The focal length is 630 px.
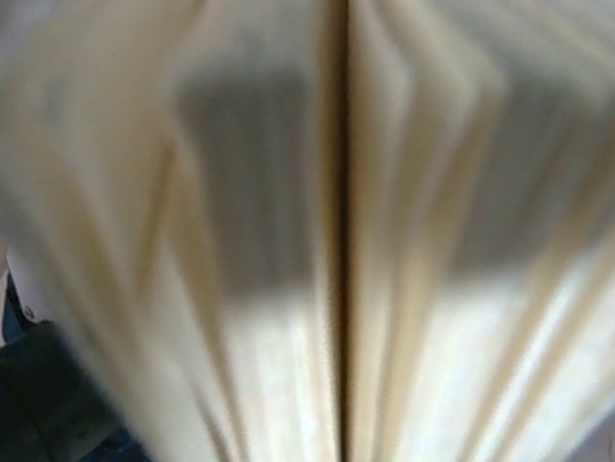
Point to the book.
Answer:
[352, 243]

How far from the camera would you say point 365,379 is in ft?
0.184

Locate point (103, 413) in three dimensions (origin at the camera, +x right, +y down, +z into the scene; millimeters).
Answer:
(-83, 74, 258)

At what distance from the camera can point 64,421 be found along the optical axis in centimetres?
24.6

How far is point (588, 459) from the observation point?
0.844ft

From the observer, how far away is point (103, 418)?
25.8cm

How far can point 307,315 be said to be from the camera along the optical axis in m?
0.055

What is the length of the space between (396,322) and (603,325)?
1.9 cm

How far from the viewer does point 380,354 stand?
55 millimetres

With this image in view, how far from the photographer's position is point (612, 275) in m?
0.055

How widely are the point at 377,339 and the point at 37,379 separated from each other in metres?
0.224

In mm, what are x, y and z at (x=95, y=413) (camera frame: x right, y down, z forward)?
(-85, 73, 255)

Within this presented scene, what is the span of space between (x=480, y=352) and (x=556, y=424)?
11 mm

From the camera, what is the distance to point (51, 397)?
24.4cm

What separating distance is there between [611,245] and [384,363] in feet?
0.074
